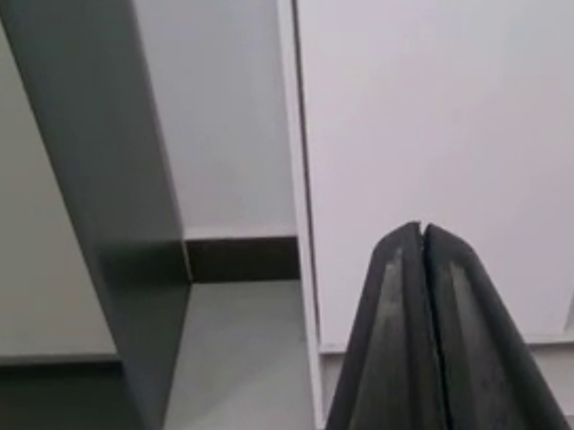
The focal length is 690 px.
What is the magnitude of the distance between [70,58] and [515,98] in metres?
0.388

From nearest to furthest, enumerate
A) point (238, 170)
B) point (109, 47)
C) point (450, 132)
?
1. point (450, 132)
2. point (109, 47)
3. point (238, 170)

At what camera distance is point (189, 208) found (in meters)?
1.025

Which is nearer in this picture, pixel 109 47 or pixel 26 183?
pixel 26 183

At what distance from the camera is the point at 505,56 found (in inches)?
21.42

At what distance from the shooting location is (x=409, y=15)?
20.72 inches

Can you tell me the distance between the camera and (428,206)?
631 millimetres

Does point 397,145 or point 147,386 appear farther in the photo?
point 147,386

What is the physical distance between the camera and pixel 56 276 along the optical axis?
69.3 centimetres

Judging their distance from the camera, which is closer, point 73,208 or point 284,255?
point 73,208

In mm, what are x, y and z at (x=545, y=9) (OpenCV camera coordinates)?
(193, -153, 520)

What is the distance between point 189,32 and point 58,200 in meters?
0.321

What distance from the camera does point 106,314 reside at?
2.375 feet

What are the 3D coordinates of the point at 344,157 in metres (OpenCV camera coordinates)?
(0.049, -0.048, 0.601)

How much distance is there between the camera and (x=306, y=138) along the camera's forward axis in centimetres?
59.0

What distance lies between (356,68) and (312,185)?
111 millimetres

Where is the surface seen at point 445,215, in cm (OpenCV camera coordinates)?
(14.6, 0.0, 63.5)

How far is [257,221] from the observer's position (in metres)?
1.034

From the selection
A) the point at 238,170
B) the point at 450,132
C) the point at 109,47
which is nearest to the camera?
the point at 450,132

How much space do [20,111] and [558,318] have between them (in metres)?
0.548

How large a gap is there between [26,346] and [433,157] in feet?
1.530

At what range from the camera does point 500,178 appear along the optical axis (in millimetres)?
613

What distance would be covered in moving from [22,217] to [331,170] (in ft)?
0.913
